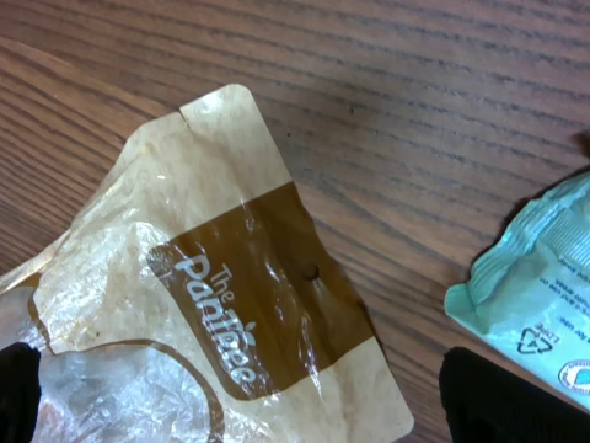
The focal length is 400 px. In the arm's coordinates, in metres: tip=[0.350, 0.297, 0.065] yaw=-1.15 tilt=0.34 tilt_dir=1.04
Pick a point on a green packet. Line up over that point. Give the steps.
Green packet: pixel (550, 302)
Where the gripper would land: (279, 292)
Offset right in the picture: about 0.085 m
Offset up in the picture: about 0.005 m (measured parallel to the ground, though from here the point appears below the landing spot)
Picture right, in the arm's axes = (cos(yaw), sin(yaw)) = (cos(-1.15), sin(-1.15)) = (0.408, -0.913)
Picture up, in the arm's axes = (-sin(yaw), cos(yaw)) = (0.913, 0.408)
Move = offset right * picture right + offset up * picture up = 0.085 * (0.408, -0.913) + 0.005 * (0.913, 0.408) = (0.039, -0.076) m
Goal = tip + move = (0.350, 0.297) + (0.039, -0.076) = (0.389, 0.221) m
Length of the move = sqrt(0.039^2 + (-0.076)^2) = 0.085 m
Lined up before the move (within 0.02 m)? 0.085 >= 0.02, so no
